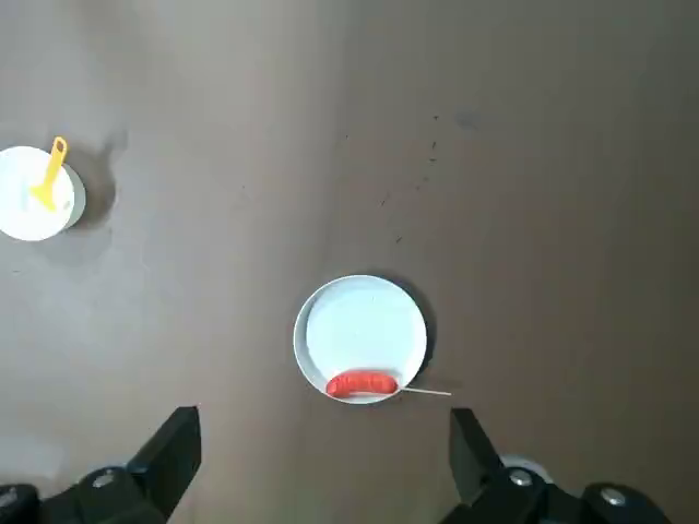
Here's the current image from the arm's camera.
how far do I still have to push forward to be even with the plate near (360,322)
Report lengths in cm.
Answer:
roughly 43.4 centimeters
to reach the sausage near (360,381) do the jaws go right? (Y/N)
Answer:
Y
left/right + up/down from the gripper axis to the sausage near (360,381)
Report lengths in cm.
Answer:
2.1 centimeters right, 15.6 centimeters down
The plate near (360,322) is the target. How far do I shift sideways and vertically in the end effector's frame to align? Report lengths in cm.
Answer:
2.1 centimeters right, 7.9 centimeters down
